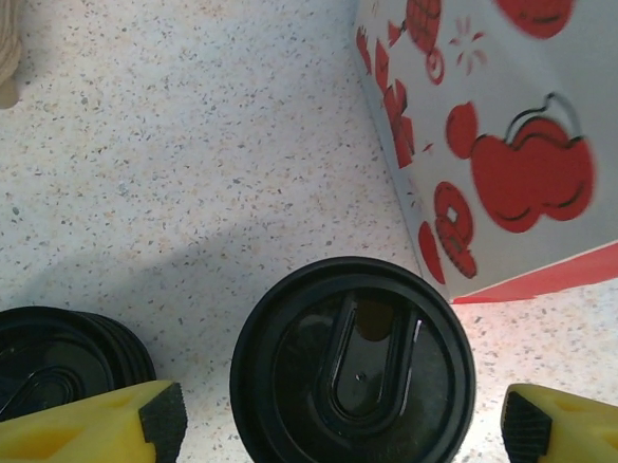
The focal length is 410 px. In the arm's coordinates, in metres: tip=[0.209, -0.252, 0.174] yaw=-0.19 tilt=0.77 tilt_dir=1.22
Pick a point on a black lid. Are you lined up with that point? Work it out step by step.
Black lid: at (352, 383)
Spot straight below the gripper: (321, 394)
Gap right in the picture ≈ 0.011 m
Gap up in the picture ≈ 0.004 m
Picture right, in the arm's axes = (cos(yaw), sin(yaw)) = (cos(-0.19), sin(-0.19)) = (0.982, -0.189)
Picture up, in the arm's axes = (-sin(yaw), cos(yaw)) = (0.189, 0.982)
Move = gap right × picture right + gap up × picture up = 0.011 × (0.982, -0.189) + 0.004 × (0.189, 0.982) = (0.012, 0.002) m
Target = tip + move = (0.209, -0.252) + (0.012, 0.002) = (0.221, -0.250) m
Distance to move = √(0.012² + 0.002²) = 0.012 m
Lined up (within 0.02 m)? 0.012 < 0.02, so yes
